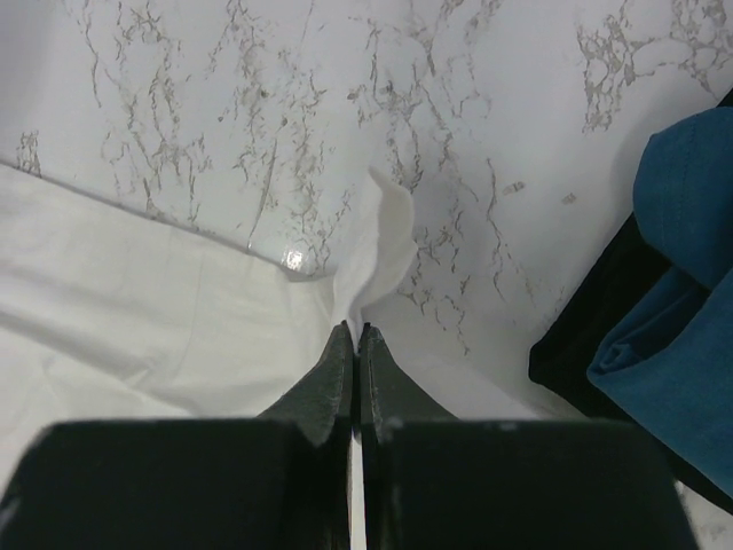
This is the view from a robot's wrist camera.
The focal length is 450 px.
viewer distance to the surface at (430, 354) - 233 millimetres
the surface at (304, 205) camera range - 239 millimetres
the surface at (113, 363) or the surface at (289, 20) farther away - The surface at (113, 363)
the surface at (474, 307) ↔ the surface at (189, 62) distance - 203 millimetres
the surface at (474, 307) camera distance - 227 millimetres
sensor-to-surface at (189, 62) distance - 244 millimetres
